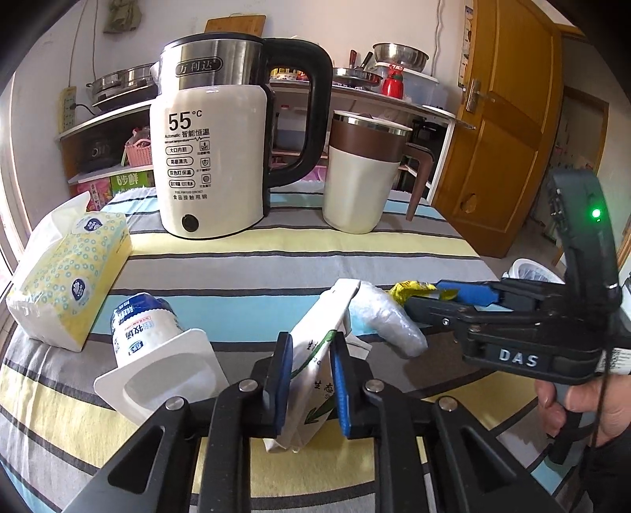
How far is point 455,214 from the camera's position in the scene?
113.2cm

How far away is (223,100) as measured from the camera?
0.16m

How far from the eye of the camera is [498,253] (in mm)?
1321

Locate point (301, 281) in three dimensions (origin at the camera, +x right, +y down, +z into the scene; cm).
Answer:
(-1.0, 0.5, 21.1)

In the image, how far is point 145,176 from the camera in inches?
30.84

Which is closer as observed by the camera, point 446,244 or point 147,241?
point 147,241

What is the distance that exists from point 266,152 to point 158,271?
0.17 metres

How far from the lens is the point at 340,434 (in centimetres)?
11.8

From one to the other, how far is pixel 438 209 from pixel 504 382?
1.18 metres

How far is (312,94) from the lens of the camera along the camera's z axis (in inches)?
7.84

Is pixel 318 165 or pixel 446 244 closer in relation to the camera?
pixel 446 244

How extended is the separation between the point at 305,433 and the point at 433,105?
5.071ft

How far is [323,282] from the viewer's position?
0.701 ft

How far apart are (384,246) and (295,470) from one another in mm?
240

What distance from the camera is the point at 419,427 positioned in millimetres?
61

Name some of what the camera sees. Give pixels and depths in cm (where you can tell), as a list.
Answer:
- kettle (209, 158): 19.2 cm
- empty yogurt cup (146, 339): 9.3 cm
- wrapper (410, 290): 17.1 cm
- tissue pack (71, 268)
- lidded mug (363, 181): 23.8 cm

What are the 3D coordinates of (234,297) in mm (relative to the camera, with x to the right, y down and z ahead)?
(-63, 17, 188)

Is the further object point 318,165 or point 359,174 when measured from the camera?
point 318,165
